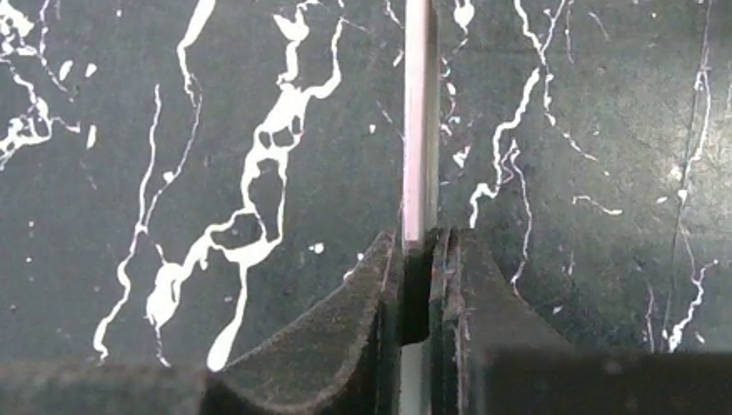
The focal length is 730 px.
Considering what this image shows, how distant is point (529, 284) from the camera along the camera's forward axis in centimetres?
19.3

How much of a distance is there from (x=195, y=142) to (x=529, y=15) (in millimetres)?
116

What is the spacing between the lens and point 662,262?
178 millimetres

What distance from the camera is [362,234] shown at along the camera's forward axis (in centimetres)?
21.6

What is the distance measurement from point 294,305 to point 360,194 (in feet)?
0.130

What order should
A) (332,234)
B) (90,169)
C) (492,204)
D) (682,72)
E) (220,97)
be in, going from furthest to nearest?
(90,169), (220,97), (332,234), (492,204), (682,72)

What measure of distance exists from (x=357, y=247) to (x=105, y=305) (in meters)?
0.095

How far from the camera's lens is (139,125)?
255mm

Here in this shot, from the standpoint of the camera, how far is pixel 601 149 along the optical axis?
7.33 inches

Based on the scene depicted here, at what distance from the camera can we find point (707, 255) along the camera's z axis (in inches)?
6.81

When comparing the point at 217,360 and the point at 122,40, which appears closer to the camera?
the point at 217,360

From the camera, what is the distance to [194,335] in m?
0.240

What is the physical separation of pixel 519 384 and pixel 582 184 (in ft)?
0.537

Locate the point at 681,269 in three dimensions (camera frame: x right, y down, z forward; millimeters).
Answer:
(80, 16, 176)

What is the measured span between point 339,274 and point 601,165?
0.083 metres

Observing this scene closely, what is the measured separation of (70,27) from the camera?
0.894 ft

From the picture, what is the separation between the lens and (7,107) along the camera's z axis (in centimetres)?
28.3

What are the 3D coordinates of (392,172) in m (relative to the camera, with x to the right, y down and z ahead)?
(0.008, -0.010, 0.213)

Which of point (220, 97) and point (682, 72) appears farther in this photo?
point (220, 97)

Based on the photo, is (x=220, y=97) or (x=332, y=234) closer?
(x=332, y=234)

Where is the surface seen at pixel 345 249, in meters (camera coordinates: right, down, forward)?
(-0.005, 0.012, 0.218)

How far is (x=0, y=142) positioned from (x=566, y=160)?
0.686ft

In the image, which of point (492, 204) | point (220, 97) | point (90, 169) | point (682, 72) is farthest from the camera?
point (90, 169)
